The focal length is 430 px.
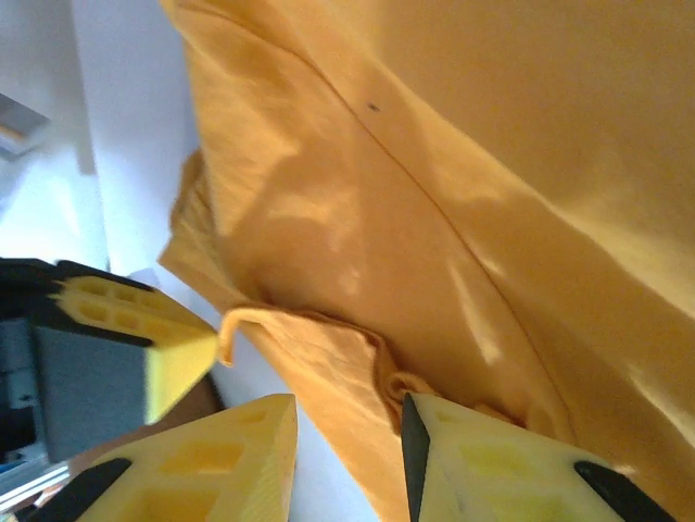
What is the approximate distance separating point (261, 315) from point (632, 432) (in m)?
0.12

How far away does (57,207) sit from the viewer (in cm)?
49.4

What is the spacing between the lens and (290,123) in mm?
138

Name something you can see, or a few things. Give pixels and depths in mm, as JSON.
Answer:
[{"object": "orange shirt", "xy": [327, 348], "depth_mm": 154}]

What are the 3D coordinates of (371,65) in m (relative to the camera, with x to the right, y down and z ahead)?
(0.007, -0.052, 0.114)

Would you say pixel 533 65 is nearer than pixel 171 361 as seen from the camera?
Yes

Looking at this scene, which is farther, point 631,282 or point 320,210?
point 320,210

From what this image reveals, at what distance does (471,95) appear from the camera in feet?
0.34

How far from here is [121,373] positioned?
148 mm

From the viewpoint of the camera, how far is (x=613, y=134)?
89 millimetres

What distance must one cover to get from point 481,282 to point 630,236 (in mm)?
37

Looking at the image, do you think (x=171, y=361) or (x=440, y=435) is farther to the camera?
(x=171, y=361)

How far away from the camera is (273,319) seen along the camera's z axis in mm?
166

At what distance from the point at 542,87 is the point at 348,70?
5.2 cm

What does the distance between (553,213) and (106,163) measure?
421mm

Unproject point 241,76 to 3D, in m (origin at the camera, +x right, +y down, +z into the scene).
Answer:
(-0.034, -0.060, 0.137)

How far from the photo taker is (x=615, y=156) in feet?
0.29

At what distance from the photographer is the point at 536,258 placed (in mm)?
103
